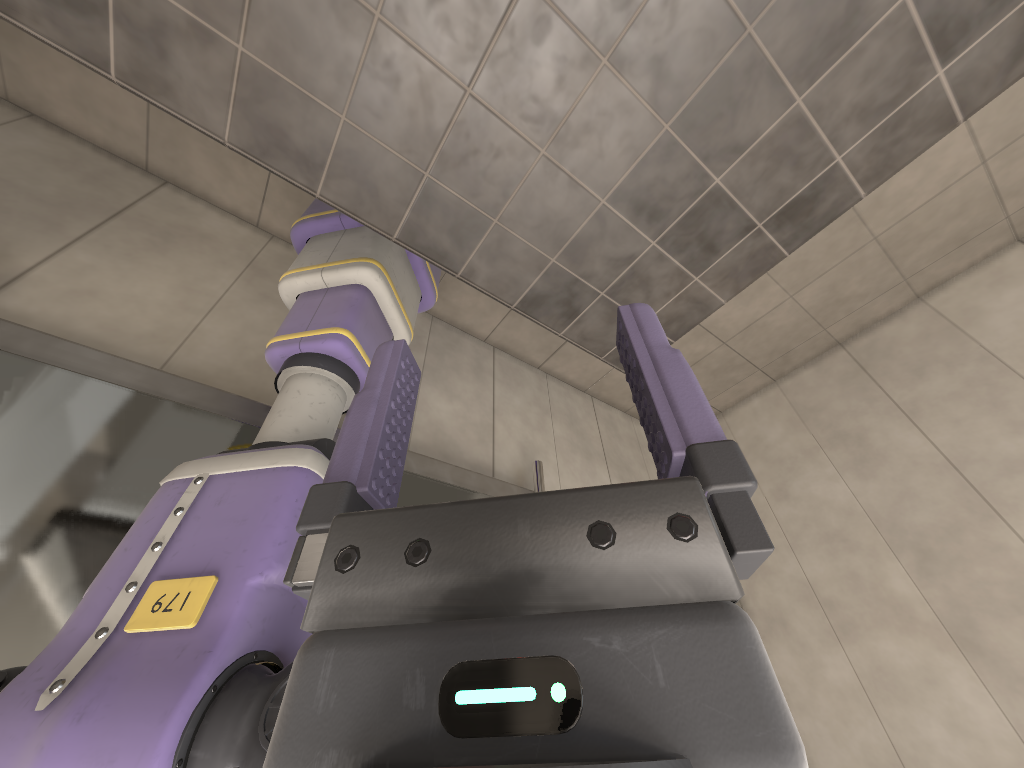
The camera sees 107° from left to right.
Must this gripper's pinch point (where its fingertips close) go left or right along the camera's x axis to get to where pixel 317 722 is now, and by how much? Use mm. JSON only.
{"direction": "left", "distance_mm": 27}

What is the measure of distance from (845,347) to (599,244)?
1867 mm

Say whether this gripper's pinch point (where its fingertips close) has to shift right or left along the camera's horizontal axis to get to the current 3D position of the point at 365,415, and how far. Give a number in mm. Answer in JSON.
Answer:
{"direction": "left", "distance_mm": 40}

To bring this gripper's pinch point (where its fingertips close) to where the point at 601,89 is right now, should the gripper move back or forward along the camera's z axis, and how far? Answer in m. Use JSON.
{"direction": "forward", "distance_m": 0.237}

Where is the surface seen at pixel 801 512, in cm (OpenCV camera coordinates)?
(122.8, 54.5, 162.5)

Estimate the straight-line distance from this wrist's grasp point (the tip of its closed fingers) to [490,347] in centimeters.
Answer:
156.5

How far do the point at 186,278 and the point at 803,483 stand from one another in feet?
7.674

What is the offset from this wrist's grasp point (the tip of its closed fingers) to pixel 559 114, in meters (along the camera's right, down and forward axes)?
(0.047, -0.253, 0.251)

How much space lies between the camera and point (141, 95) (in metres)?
0.361

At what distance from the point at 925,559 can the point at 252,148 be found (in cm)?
205.8

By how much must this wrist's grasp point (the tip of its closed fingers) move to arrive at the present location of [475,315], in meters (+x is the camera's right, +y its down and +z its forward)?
(-0.150, -0.267, 1.446)

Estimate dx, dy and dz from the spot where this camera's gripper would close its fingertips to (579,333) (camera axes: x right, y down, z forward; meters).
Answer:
(0.103, -0.063, 0.458)

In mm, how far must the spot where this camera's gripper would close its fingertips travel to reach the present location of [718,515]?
79

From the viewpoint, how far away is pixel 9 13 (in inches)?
12.52

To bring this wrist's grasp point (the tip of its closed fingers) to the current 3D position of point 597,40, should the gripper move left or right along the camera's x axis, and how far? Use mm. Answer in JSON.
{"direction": "right", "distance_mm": 76}

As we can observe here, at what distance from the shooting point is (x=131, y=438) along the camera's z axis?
71.1 centimetres

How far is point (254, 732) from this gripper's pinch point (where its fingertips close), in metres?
0.339

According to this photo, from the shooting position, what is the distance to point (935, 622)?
121.9 centimetres

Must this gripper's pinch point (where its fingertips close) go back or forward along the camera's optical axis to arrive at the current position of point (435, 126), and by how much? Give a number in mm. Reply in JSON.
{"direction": "forward", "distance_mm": 255}

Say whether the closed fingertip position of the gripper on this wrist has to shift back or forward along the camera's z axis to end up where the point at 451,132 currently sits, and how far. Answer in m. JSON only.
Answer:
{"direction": "forward", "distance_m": 0.260}
